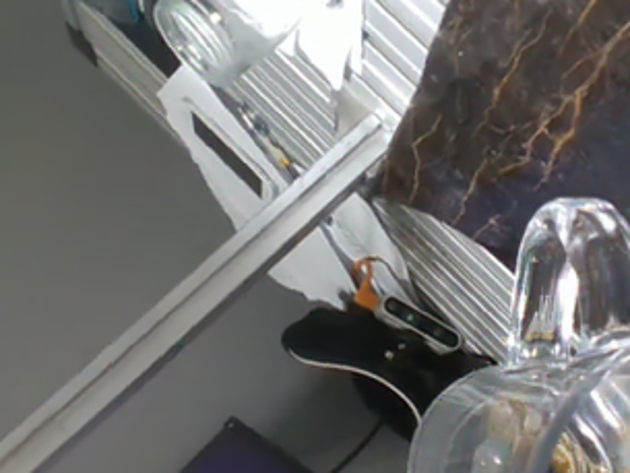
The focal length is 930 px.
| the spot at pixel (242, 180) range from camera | 40.0 in. |
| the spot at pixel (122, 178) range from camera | 55.4 in. |
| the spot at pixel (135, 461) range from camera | 46.5 in. |
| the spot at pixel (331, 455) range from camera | 47.8 in. |
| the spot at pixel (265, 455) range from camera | 40.0 in. |
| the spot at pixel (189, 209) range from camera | 55.5 in. |
